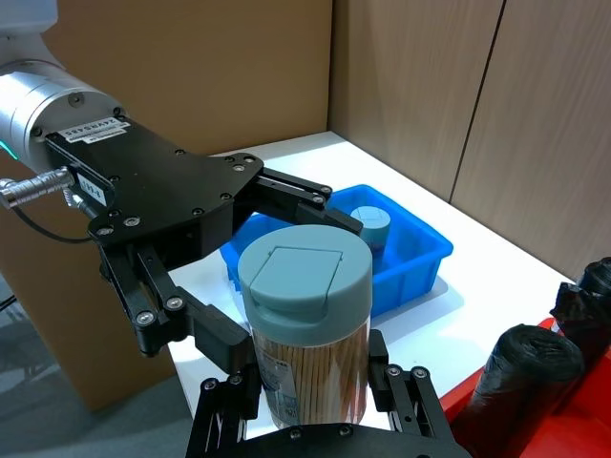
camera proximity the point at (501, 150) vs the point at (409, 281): The point at (409, 281)
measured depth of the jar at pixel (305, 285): 5 inches
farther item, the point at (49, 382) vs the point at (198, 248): The point at (49, 382)
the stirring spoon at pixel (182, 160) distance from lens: No stirring spoon in view
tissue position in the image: Tissue not visible
